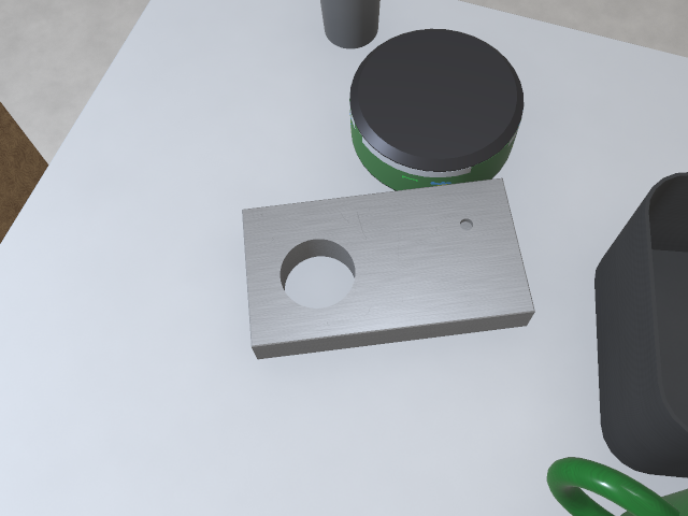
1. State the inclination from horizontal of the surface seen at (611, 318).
90°.
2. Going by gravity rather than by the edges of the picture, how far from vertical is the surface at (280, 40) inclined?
90°.
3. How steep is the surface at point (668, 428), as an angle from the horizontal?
90°.
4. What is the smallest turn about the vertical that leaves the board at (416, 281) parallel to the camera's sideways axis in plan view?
7°.
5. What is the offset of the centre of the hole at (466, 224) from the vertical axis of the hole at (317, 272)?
7.3 cm.
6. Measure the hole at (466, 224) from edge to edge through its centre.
0.6 cm.
